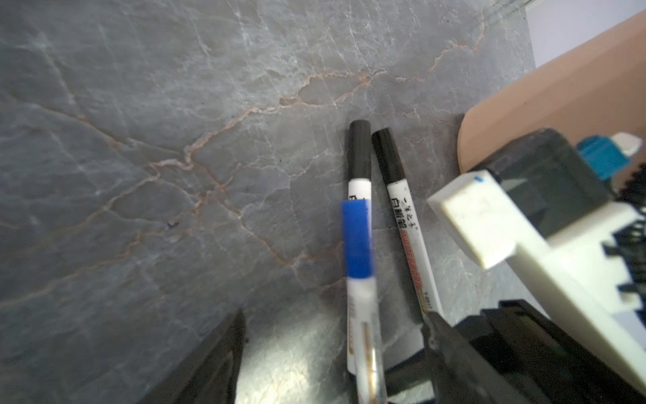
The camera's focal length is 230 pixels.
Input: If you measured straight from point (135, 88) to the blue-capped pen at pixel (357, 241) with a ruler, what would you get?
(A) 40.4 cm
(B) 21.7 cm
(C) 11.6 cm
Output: C
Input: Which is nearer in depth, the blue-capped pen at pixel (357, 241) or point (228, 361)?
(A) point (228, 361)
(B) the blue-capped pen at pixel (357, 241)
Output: A
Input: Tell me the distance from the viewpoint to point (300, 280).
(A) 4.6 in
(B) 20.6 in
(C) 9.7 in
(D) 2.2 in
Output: A
